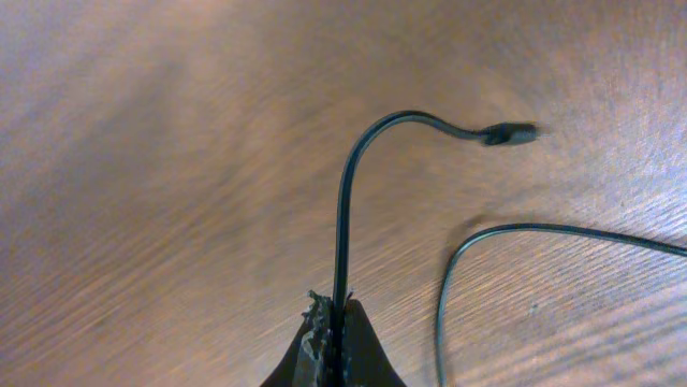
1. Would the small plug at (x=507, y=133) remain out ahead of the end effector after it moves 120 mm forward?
no
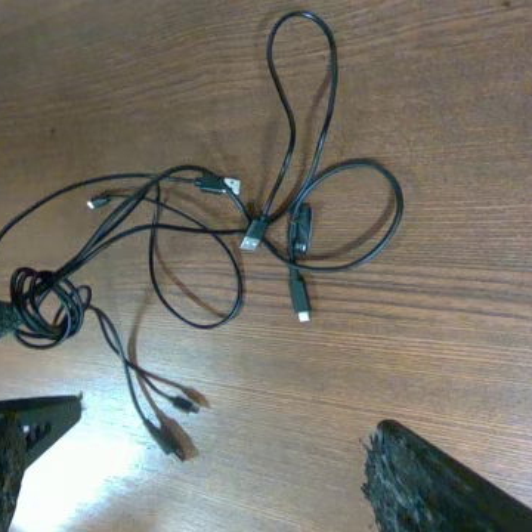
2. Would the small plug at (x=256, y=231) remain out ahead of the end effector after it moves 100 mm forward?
yes
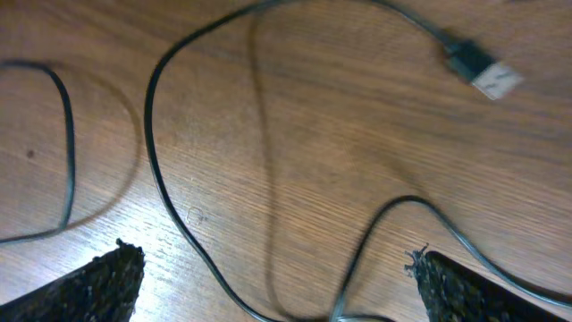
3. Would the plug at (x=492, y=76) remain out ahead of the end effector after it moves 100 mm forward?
no
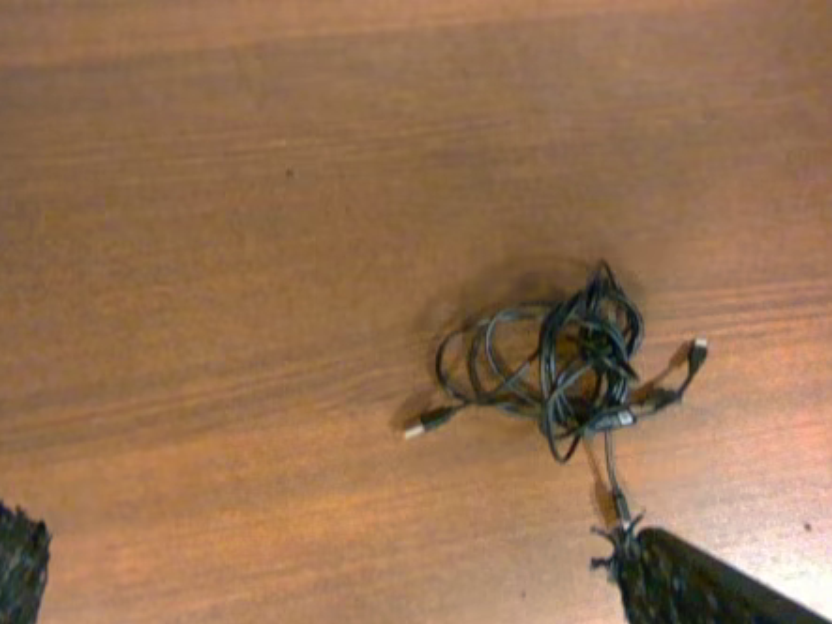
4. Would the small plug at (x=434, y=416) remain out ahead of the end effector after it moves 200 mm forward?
yes
